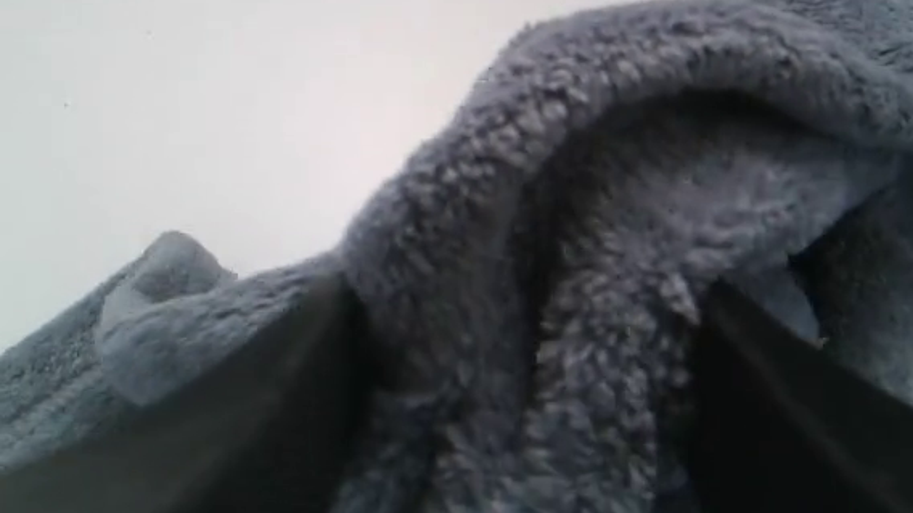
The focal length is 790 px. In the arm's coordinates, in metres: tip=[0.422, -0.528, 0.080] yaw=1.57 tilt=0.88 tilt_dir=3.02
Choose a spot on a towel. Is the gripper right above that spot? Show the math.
Towel: at (643, 169)
Spot straight below the gripper: (522, 358)
Gap right in the image ≈ 0.013 m
Gap up in the image ≈ 0.019 m
Image right, in the arm's axes = (cos(yaw), sin(yaw)) = (cos(1.57), sin(1.57)) = (0.001, 1.000)
Image up, in the arm's axes = (-sin(yaw), cos(yaw)) = (-1.000, 0.001)
Move = gap right · image right + gap up · image up = 0.013 · (0.001, 1.000) + 0.019 · (-1.000, 0.001) = (-0.019, 0.013) m
Target = tip + move = (0.422, -0.528) + (-0.019, 0.013) = (0.403, -0.515) m
Length of the move = √((-0.019)² + 0.013²) = 0.023 m
Lined up (within 0.02 m)? 0.023 ≥ 0.02, so no
